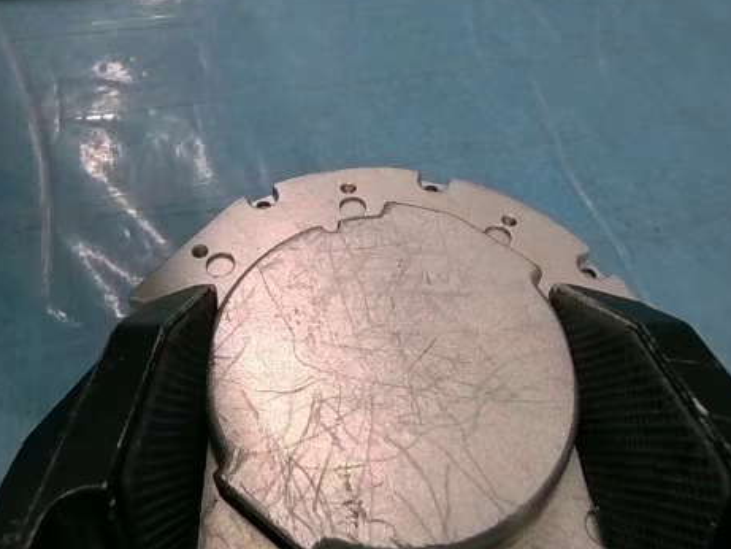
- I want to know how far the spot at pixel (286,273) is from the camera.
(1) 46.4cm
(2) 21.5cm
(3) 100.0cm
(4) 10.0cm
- 4
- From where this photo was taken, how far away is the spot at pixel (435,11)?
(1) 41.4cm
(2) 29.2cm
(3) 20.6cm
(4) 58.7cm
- 3
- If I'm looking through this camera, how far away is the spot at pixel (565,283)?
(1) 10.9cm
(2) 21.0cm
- 1
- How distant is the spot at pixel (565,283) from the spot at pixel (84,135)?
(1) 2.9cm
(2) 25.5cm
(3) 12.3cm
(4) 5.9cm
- 3
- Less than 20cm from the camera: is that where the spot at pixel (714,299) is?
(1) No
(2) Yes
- 2
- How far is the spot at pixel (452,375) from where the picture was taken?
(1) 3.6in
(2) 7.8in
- 1
